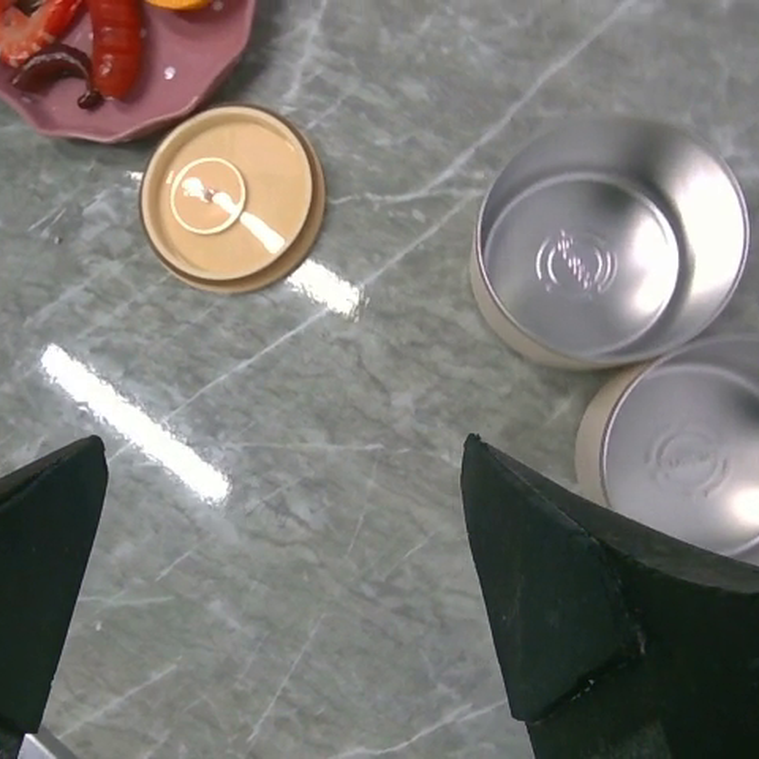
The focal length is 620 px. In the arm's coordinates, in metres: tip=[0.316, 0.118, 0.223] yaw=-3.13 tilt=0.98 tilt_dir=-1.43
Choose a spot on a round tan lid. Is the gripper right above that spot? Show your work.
Round tan lid: at (233, 196)
Spot straight below the gripper: (367, 441)
Error right in the image: about -0.076 m
Error up in the image: about 0.144 m
Image right, in the arm's axes = (cos(yaw), sin(yaw)) = (cos(-3.13), sin(-3.13)) = (-1.000, -0.012)
Image up, in the arm's axes = (-sin(yaw), cos(yaw)) = (0.012, -1.000)
Move = error right * image right + error up * image up = -0.076 * (-1.000, -0.012) + 0.144 * (0.012, -1.000) = (0.078, -0.143) m
New position = tip + move = (0.316, 0.118) + (0.078, -0.143) = (0.394, -0.025) m
Length of the move = sqrt(0.078^2 + (-0.143)^2) = 0.163 m
Lined up (within 0.02 m)? 0.163 >= 0.02, so no
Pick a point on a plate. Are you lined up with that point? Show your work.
Plate: at (179, 71)
Spot straight below the gripper: (367, 441)
Error right in the image: about -0.112 m
Error up in the image: about 0.227 m
Image right, in the arm's axes = (cos(yaw), sin(yaw)) = (cos(-3.13), sin(-3.13)) = (-1.000, -0.012)
Image up, in the arm's axes = (-sin(yaw), cos(yaw)) = (0.012, -1.000)
Move = error right * image right + error up * image up = -0.112 * (-1.000, -0.012) + 0.227 * (0.012, -1.000) = (0.115, -0.226) m
New position = tip + move = (0.316, 0.118) + (0.115, -0.226) = (0.431, -0.108) m
Length of the move = sqrt(0.115^2 + (-0.226)^2) = 0.254 m
Lined up (within 0.02 m)? 0.254 >= 0.02, so no
